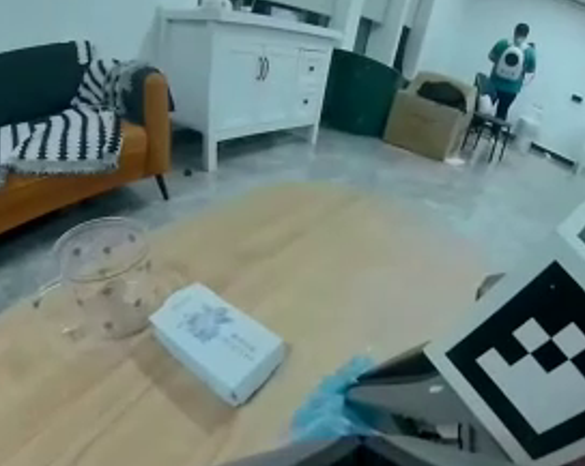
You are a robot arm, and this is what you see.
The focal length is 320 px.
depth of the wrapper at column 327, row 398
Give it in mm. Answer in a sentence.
The estimated depth of the wrapper at column 327, row 398 from the camera is 205 mm.

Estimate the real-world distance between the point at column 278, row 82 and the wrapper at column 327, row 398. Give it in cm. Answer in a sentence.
The segment joining the point at column 278, row 82 and the wrapper at column 327, row 398 has a length of 195.4 cm.

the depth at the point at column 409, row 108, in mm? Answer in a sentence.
Along the camera's viewing axis, the point at column 409, row 108 is 2520 mm out.

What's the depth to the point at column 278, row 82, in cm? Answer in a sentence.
In camera coordinates, the point at column 278, row 82 has a depth of 187.9 cm.

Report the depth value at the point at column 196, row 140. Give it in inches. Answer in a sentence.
The point at column 196, row 140 has a depth from the camera of 86.9 in.

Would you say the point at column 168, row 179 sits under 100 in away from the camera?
Yes.

